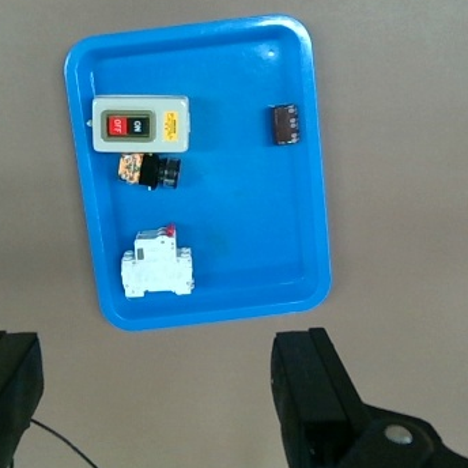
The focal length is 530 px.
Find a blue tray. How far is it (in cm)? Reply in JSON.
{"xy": [248, 200], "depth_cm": 61.0}
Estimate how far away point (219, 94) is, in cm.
59.1
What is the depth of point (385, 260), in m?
0.62
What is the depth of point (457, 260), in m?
0.63
